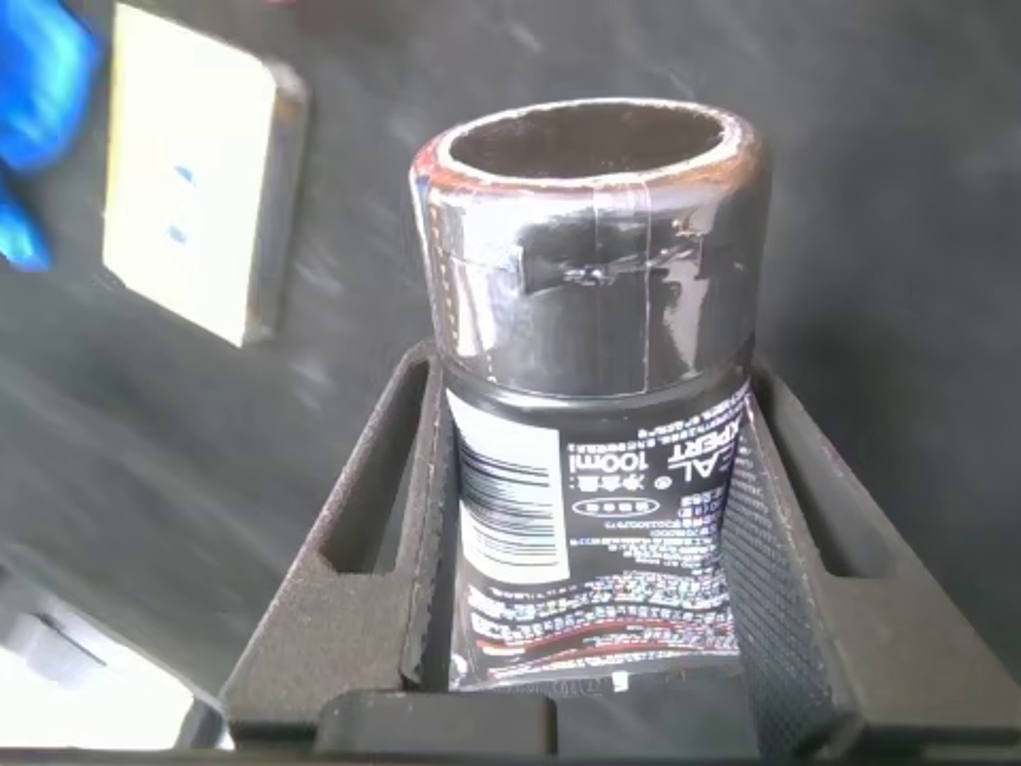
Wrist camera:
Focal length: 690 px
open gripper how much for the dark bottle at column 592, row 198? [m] 0.043 meters.
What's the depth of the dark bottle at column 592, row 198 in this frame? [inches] 3.2 inches.
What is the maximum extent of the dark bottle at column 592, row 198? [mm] 97 millimeters.
